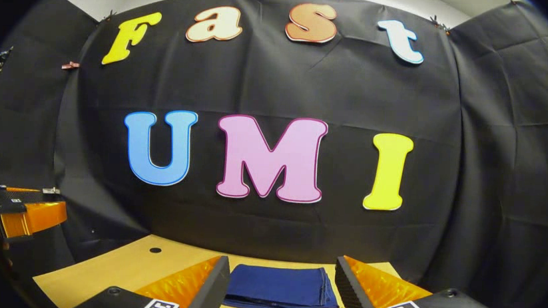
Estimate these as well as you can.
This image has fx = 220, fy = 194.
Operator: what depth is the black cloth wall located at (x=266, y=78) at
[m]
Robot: 0.685 m.
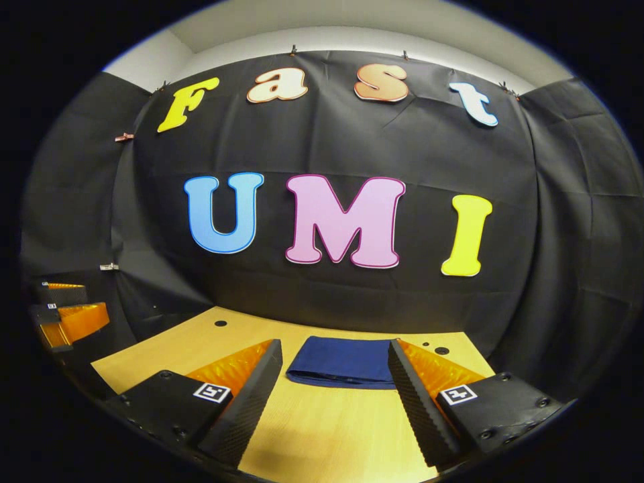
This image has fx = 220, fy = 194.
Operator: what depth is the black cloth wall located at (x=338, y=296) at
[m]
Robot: 0.685 m.
